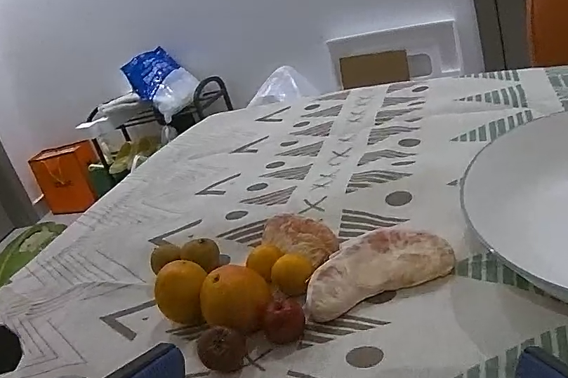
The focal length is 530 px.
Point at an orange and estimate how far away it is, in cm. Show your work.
Location: (235, 297)
Endpoints: (201, 289), (267, 304)
Size in pixels = sqrt((267 - 201)^2 + (304 - 289)^2) = 68 px
Real size ≈ 3.9 cm
Distance = focal length * real size / size in pixels = 530 * 3.9 / 68 = 30.4 cm
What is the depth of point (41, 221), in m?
2.549
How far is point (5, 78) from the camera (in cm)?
230.8
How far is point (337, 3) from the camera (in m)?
1.732
